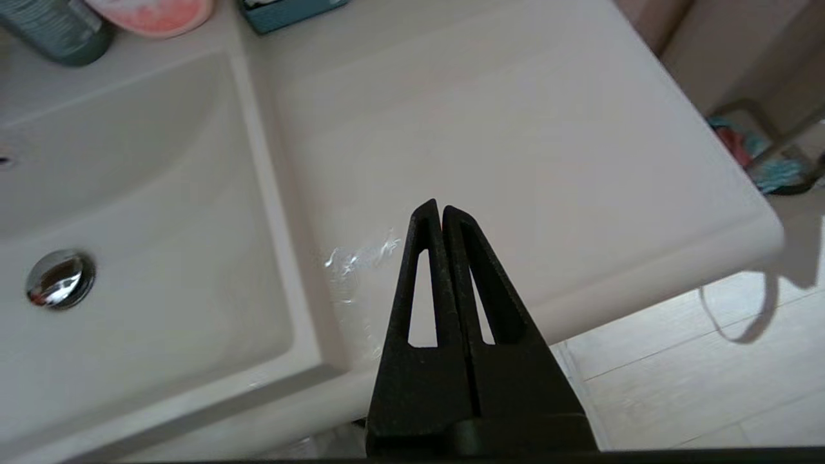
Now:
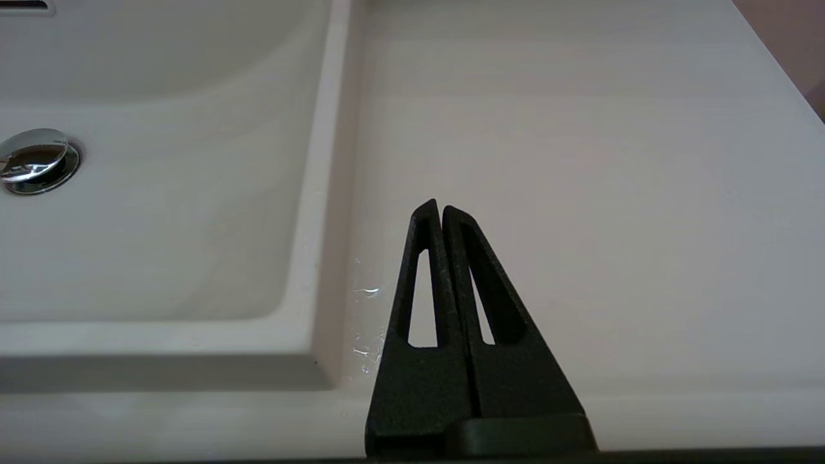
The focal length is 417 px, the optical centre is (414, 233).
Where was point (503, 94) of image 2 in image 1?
[396, 104]
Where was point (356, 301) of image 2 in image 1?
[341, 308]
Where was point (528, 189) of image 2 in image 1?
[434, 181]
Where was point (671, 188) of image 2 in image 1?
[537, 143]
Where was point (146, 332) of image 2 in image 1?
[223, 384]
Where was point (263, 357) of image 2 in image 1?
[295, 373]
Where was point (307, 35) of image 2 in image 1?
[226, 106]
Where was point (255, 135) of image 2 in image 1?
[219, 200]
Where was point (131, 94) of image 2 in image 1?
[104, 196]
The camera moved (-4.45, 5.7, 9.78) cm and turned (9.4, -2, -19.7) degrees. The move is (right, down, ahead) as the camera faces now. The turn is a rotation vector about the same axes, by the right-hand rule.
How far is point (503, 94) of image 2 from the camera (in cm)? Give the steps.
Match in image 1: (396, 104)
Lens distortion: small
Without the rotation = (396, 104) rotated by (-9.4, 2, 19.7) degrees = (442, 178)
Parallax in y = 178 - 94 = 84 px
Pixels from centre = 178 - 233 = -55 px
Depth = (focal length * move down - pixels from centre * move ahead) / parallax = (417 * 5.7 - (-55) * 9.78) / 84 = (2376.9 - (-537.9)) / 84 = 2914.8 / 84 = 34.7 cm
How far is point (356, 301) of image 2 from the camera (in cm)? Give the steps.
Match in image 1: (341, 308)
Lens distortion: small
Without the rotation = (341, 308) rotated by (-9.4, 2, 19.7) degrees = (320, 351)
Parallax in y = 351 - 301 = 50 px
Pixels from centre = 351 - 233 = 118 px
Depth = (focal length * move down - pixels from centre * move ahead) / parallax = (417 * 5.7 - 118 * 9.78) / 50 = (2376.9 - 1154.04) / 50 = 1222.86 / 50 = 24.5 cm
